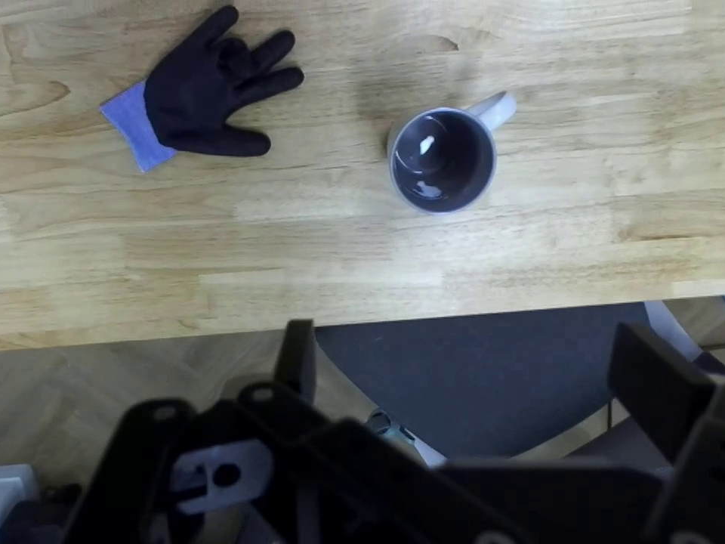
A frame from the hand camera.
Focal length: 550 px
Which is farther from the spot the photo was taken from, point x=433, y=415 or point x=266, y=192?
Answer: point x=433, y=415
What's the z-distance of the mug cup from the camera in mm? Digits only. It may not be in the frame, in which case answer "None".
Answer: 551
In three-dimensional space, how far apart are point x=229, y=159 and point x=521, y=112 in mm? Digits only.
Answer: 292
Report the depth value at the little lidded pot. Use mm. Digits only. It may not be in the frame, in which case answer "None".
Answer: None
